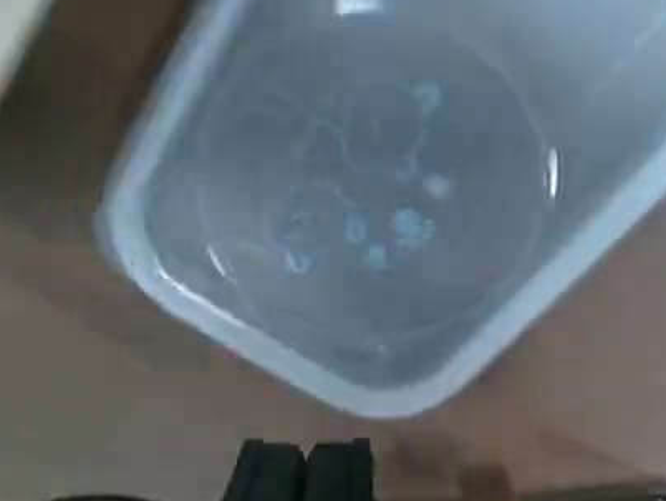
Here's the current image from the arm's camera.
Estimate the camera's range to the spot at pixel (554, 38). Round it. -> approximately 15 cm
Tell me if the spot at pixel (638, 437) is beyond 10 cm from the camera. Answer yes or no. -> yes
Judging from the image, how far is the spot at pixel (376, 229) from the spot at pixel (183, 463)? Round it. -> approximately 11 cm
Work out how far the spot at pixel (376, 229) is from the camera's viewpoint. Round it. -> approximately 17 cm
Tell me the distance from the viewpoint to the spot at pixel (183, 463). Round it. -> approximately 22 cm
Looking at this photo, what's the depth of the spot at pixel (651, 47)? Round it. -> approximately 14 cm
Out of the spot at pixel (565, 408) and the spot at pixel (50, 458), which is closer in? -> the spot at pixel (565, 408)
